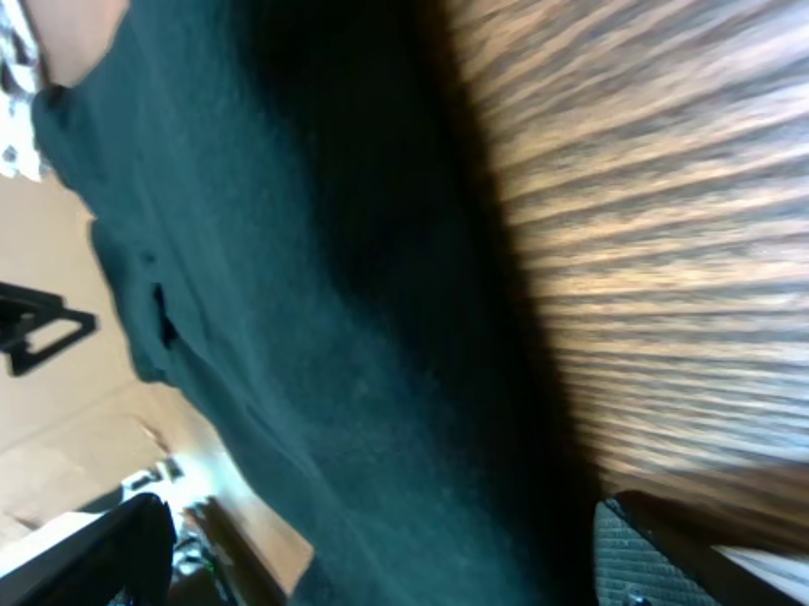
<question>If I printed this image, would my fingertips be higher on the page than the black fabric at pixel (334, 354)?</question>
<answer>No.</answer>
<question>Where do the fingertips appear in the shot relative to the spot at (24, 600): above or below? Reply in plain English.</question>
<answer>The fingertips appear above the spot at (24, 600) in the shot.</answer>
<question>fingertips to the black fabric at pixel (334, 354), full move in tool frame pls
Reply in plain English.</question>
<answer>That's 0.8 cm left, 2.4 cm up and 1.6 cm forward.</answer>
